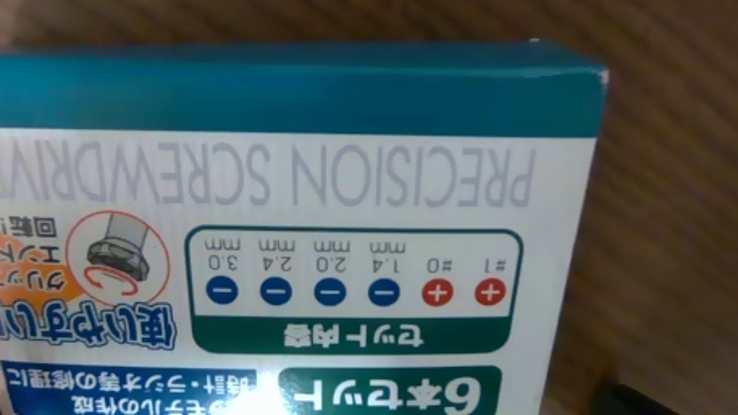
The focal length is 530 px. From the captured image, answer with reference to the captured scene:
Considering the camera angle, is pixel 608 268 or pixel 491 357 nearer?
pixel 491 357

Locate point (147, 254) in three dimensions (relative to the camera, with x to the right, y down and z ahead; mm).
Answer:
(-26, 5, 59)

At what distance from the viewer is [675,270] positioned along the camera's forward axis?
0.294 ft

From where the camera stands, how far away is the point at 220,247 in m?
0.06

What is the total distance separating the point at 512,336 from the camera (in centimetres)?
6.6

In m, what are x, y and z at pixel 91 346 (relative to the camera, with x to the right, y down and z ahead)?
(-0.035, 0.017, 0.063)

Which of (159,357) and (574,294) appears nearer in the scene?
(159,357)

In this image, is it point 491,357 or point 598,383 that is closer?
point 491,357

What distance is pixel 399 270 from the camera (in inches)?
2.45

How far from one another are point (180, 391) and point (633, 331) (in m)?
0.08

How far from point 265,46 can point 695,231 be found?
73 mm

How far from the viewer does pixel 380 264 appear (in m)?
0.06

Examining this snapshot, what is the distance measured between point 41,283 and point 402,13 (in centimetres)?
5.8

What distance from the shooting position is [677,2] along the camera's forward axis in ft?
0.25

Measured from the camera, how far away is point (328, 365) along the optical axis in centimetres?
6.6

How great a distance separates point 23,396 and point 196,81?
0.05 metres

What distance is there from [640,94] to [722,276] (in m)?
0.04

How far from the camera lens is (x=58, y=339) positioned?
0.06 m

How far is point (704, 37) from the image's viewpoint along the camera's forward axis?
0.253ft

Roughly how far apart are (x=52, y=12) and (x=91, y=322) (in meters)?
0.04

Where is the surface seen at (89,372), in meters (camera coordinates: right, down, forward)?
(-0.036, 0.021, 0.064)
